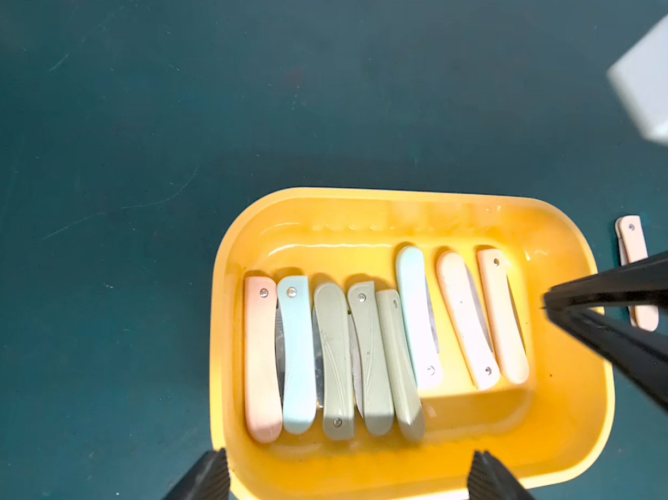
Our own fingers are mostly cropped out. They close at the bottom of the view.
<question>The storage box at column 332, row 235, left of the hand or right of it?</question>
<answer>left</answer>
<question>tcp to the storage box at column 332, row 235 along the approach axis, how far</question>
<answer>0.175 m</answer>
